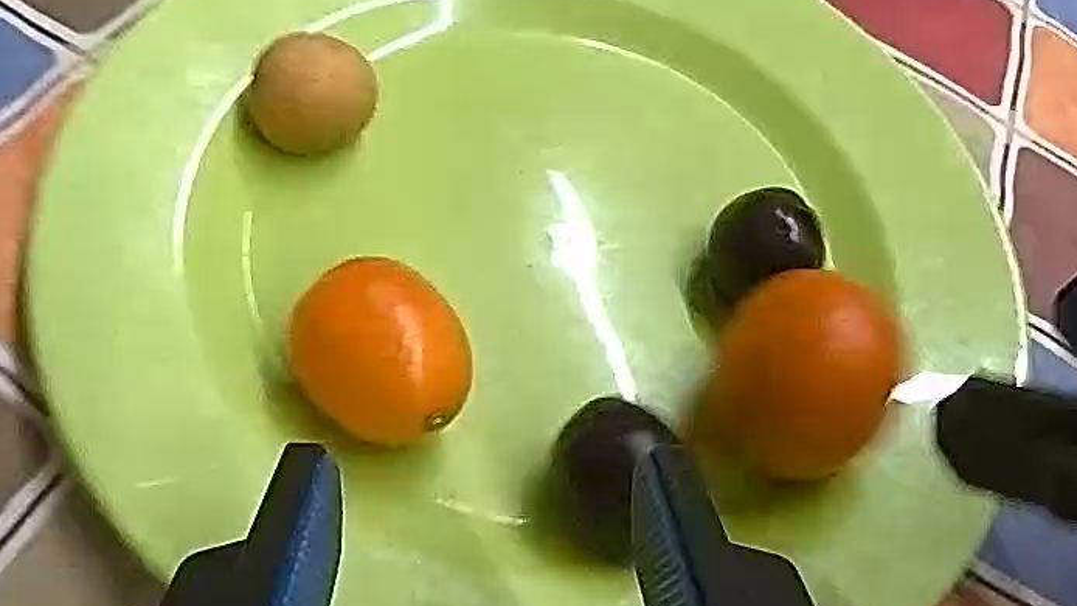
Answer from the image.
Prompt: Is the width of the small orange fruit at x=379, y=351 too great for fingers that open to 7 cm?
(A) No (B) Yes
Response: (A)

Prompt: Going by the picture alone, is the tan round fruit at x=314, y=95 up or down from the small orange fruit at x=379, y=351? Pick one.
(A) down (B) up
Response: (B)

Prompt: Considering only width, is the tan round fruit at x=314, y=95 too wide to pass between fingers opened to 6 cm?
(A) Yes (B) No
Response: (B)

